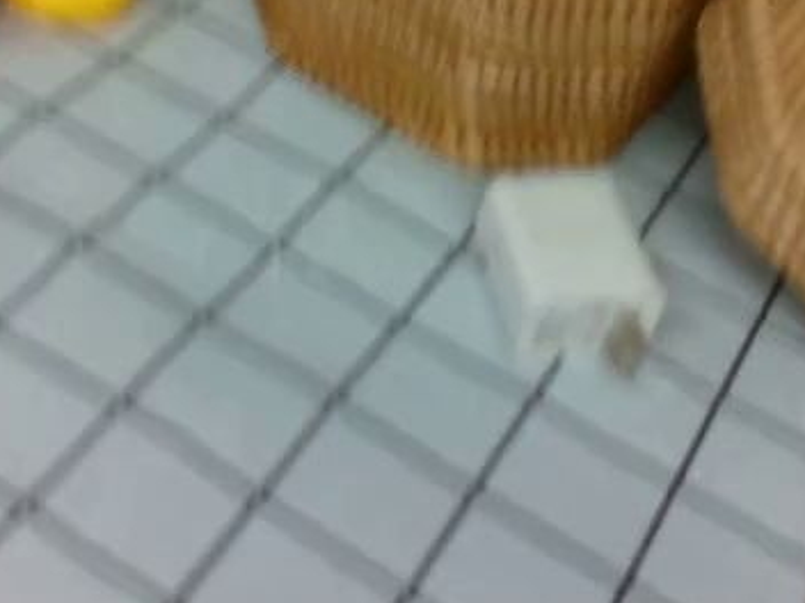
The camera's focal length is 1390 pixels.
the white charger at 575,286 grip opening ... 4.9 cm
